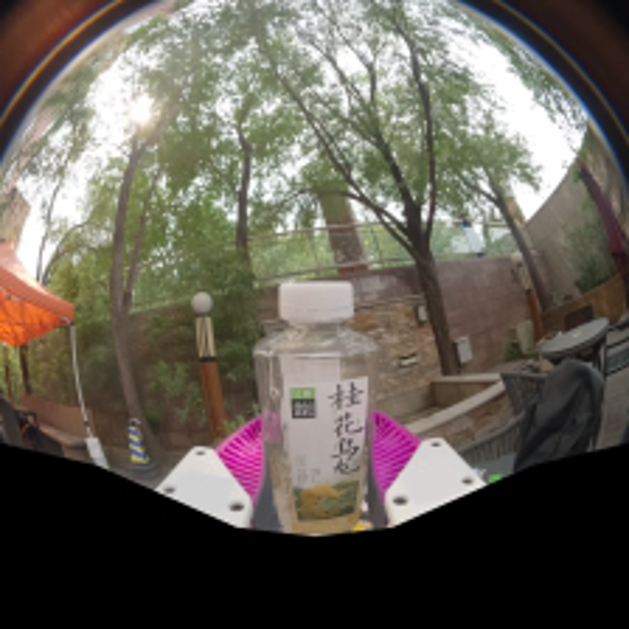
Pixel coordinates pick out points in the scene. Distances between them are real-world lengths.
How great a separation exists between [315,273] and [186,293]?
6.016ft

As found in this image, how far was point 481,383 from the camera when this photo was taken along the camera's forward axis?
81.73 inches

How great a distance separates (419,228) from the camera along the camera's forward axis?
3.719m

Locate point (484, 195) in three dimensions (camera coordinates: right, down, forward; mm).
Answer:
(3712, -2602, 3944)

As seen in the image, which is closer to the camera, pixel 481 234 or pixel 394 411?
pixel 394 411

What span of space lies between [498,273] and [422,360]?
2595mm

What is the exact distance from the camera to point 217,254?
105.96 inches

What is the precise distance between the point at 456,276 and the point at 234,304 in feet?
11.755

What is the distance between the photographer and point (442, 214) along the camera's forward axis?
12.806 ft

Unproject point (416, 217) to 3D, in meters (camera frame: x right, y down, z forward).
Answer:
(1.733, -1.641, 3.739)

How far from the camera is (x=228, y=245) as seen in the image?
107.94 inches

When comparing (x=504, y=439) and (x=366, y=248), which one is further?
(x=366, y=248)

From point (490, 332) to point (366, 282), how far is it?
247.2 cm

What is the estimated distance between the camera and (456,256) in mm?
3840

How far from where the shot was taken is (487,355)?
3444mm

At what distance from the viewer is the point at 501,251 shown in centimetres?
396.5

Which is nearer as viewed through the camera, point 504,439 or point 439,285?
point 504,439

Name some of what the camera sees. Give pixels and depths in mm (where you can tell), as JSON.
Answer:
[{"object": "low brick wall", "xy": [464, 310], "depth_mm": 3614}, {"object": "lamp post", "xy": [206, 352]}, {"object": "clear plastic bottle", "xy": [315, 394]}, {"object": "red canopy", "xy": [23, 304]}]
